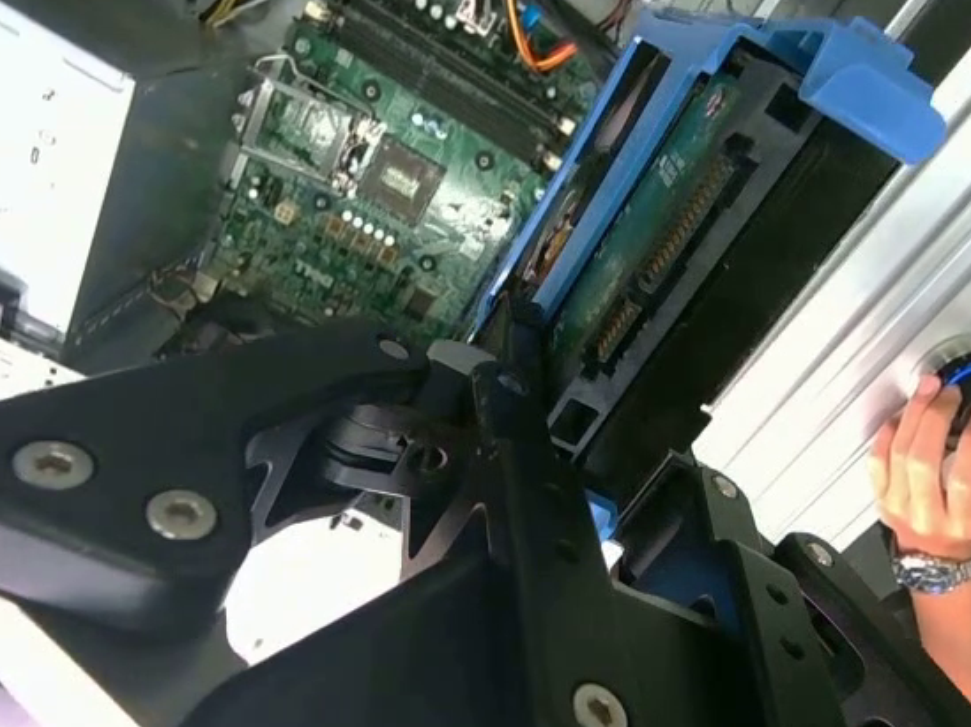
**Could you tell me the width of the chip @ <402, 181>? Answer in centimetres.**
3.9 centimetres.

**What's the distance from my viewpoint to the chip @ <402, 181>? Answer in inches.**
16.7 inches.

